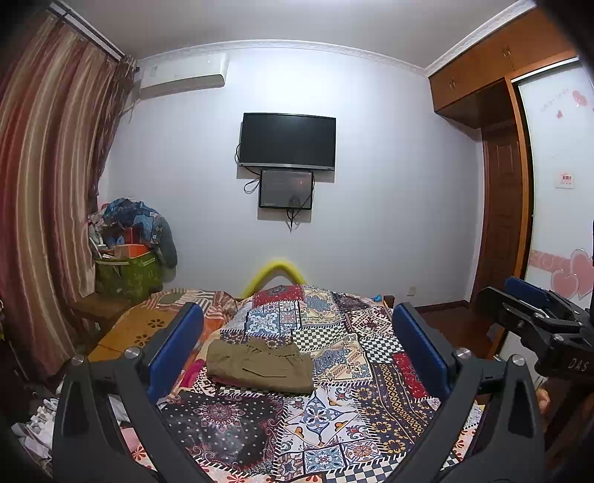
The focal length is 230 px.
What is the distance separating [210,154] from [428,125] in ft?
6.518

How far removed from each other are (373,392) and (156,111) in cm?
233.8

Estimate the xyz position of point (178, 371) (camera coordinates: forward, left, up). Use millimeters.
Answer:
(84, 57, -62)

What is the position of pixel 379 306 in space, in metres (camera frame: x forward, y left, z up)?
(0.915, -0.352, -0.287)

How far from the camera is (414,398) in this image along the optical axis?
416 millimetres

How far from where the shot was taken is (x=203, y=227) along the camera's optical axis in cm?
169.4

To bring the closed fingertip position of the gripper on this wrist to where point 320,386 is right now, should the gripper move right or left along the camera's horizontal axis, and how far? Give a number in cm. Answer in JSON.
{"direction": "right", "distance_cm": 5.5}

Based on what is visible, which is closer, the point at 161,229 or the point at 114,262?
the point at 114,262

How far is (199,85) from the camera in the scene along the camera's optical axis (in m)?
1.475

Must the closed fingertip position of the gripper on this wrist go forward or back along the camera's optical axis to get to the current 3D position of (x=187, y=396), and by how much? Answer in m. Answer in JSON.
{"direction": "forward", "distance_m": 0.251}

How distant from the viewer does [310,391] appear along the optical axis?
0.482m

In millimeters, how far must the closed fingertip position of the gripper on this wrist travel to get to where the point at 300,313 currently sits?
803

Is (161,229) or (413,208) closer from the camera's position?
(161,229)

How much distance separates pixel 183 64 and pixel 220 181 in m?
1.148

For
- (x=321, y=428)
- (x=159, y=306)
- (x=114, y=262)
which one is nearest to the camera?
(x=321, y=428)

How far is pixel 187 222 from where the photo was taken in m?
1.673

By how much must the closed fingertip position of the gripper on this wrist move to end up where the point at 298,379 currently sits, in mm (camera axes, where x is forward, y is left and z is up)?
(376, -1, -323)

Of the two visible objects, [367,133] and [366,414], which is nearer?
[366,414]

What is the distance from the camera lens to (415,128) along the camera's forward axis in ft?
5.660

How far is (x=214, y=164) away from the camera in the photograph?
162.9 cm

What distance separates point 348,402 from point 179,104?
2196 millimetres

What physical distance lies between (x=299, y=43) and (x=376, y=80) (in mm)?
770

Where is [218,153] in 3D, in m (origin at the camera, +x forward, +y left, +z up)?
(1.618, 0.625, 0.677)

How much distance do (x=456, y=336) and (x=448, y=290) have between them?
2.145 ft

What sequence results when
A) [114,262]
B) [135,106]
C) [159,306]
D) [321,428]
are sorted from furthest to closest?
[135,106]
[114,262]
[159,306]
[321,428]

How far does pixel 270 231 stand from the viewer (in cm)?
175.3

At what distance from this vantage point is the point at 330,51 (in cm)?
154.4
